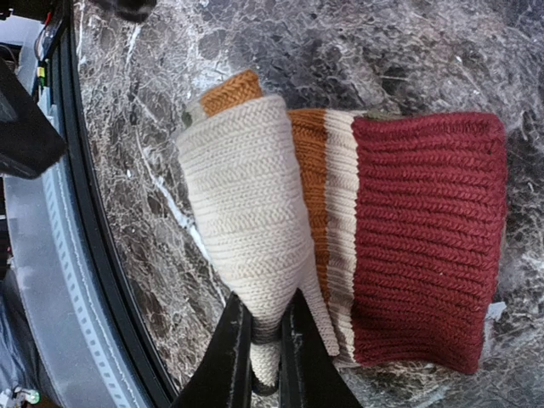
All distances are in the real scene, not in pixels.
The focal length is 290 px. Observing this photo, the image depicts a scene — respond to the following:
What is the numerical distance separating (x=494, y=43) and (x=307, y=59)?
65 millimetres

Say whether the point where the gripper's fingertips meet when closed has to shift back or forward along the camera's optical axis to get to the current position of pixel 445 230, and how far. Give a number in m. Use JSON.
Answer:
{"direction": "back", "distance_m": 0.022}

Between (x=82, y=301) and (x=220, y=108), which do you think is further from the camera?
(x=82, y=301)

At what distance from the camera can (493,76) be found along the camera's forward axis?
0.205 ft

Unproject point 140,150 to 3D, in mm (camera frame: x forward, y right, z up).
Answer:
(153, -69, 31)

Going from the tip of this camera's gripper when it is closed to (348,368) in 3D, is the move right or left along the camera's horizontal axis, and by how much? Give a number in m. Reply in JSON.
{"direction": "right", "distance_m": 0.030}

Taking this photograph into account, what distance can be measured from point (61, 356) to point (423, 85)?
0.472 meters

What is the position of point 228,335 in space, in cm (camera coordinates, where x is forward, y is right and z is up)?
(5.8, -0.8, -2.8)

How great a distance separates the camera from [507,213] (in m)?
0.064

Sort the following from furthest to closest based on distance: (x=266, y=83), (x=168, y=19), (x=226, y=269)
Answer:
1. (x=168, y=19)
2. (x=266, y=83)
3. (x=226, y=269)

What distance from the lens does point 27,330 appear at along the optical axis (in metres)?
0.608

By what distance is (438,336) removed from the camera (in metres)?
0.061

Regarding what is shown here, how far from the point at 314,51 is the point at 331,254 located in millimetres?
71

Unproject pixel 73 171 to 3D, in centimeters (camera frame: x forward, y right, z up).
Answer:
(21.3, -16.3, 2.9)

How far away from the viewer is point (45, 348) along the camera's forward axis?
0.370 meters

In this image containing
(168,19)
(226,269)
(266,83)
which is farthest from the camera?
(168,19)

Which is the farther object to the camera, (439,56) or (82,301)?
(82,301)

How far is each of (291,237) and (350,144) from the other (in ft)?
0.097

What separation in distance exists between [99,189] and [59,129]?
0.115 metres

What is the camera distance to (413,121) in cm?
6.1

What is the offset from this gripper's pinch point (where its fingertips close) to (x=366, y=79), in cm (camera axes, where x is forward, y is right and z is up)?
(0.5, 3.3, 7.1)

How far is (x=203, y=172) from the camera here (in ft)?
0.242

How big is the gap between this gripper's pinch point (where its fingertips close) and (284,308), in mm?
10

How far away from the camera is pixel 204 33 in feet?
0.402

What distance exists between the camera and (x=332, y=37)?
0.294ft

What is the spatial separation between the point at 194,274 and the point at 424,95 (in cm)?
12.1

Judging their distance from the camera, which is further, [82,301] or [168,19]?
[82,301]
